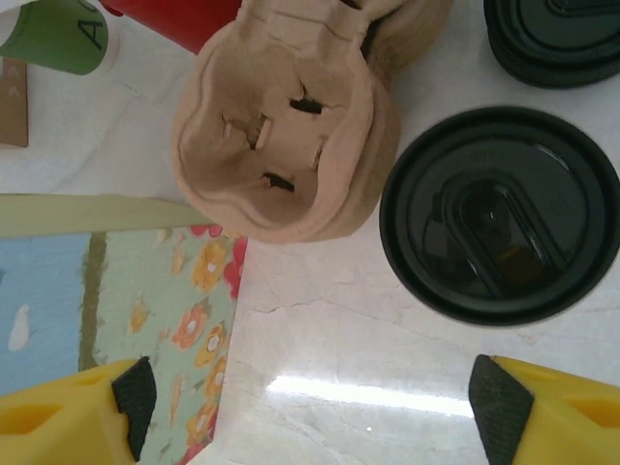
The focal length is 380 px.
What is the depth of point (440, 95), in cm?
25.8
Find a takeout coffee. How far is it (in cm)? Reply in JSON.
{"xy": [499, 214], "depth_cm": 14.2}
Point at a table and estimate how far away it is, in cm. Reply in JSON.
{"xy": [320, 330], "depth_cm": 30.3}
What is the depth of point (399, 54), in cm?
20.3
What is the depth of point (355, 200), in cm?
19.7
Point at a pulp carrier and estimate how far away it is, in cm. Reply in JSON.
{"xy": [286, 145], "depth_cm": 22.9}
